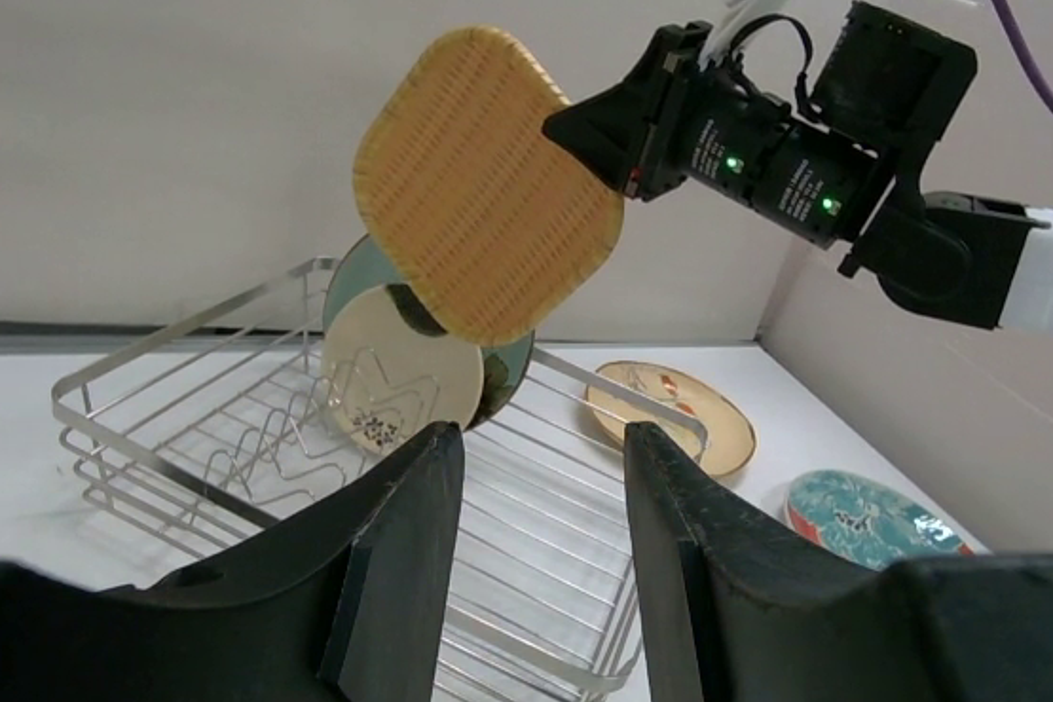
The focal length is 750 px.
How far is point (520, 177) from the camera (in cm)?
50.6
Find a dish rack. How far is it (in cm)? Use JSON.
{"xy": [203, 435], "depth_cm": 61.1}
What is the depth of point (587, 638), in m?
0.552
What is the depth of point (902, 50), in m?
0.351
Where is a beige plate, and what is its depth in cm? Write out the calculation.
Pixel: (397, 378)
Endpoints: (326, 334), (464, 425)
Apparent size = sqrt((464 - 326)^2 + (425 - 334)^2) = 165 px
Real size ≈ 14.8 cm
Depth = focal length * real size / apparent size = 750 * 14.8 / 165 = 67.3 cm
